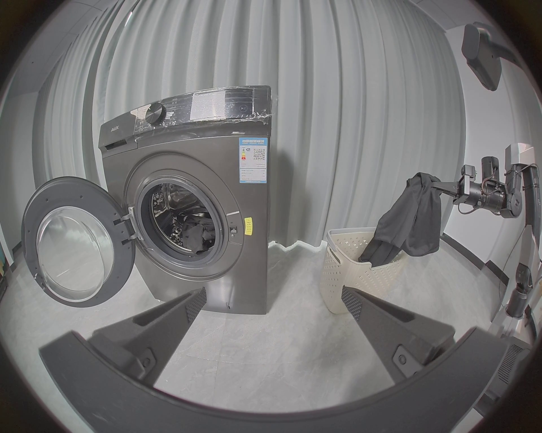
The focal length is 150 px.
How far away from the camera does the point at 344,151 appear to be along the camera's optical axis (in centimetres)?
86.4

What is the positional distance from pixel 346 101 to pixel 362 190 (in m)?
0.64

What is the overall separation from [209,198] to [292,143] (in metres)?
0.65

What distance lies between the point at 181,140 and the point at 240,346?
29.31 inches

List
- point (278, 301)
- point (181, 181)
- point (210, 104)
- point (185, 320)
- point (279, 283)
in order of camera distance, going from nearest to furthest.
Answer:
point (185, 320) < point (210, 104) < point (181, 181) < point (278, 301) < point (279, 283)

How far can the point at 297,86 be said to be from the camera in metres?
0.66

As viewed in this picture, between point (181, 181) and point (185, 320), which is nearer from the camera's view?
point (185, 320)

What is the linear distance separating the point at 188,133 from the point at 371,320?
0.44 metres

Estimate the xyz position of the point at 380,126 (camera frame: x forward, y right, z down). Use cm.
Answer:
(75.8, 75.0, -61.4)

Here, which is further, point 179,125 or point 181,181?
point 181,181

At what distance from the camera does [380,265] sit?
1.563ft

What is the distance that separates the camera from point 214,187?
369 millimetres

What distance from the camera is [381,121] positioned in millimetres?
738

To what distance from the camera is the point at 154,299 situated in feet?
1.95

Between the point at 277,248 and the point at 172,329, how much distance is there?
1.09m

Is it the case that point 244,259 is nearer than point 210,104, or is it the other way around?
point 210,104

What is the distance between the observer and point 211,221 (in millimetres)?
624

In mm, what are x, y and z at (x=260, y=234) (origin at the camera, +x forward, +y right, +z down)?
(417, -30, 53)

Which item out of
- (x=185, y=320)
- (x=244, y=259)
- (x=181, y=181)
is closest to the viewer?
(x=185, y=320)

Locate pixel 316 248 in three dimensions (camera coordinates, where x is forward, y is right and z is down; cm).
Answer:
(112.2, 35.8, 26.1)

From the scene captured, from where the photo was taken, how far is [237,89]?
26.8 centimetres

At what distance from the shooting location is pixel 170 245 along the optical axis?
20.17 inches

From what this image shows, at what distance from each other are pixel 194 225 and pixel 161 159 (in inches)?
13.77
